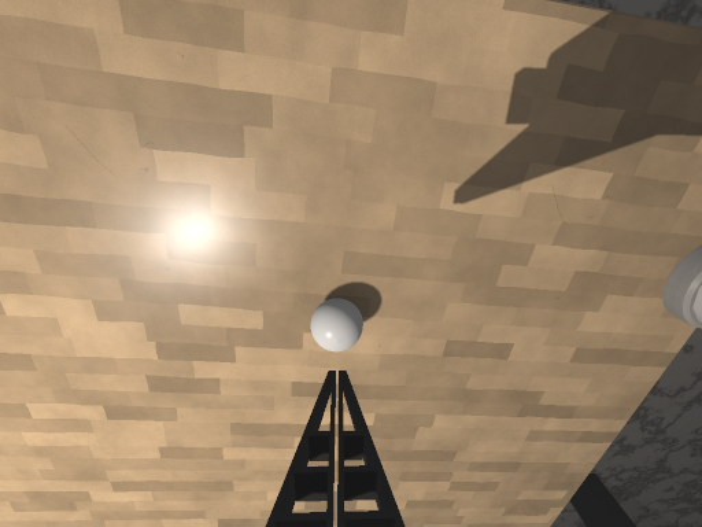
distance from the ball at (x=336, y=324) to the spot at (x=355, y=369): 9.4 cm
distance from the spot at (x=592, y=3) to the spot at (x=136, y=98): 137.7 cm
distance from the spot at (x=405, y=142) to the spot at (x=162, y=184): 17.4 cm
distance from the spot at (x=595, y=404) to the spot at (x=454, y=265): 26.4 cm
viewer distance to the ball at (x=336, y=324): 21.4 cm
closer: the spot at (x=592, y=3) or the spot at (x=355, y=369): the spot at (x=355, y=369)
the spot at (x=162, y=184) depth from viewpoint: 20.3 cm
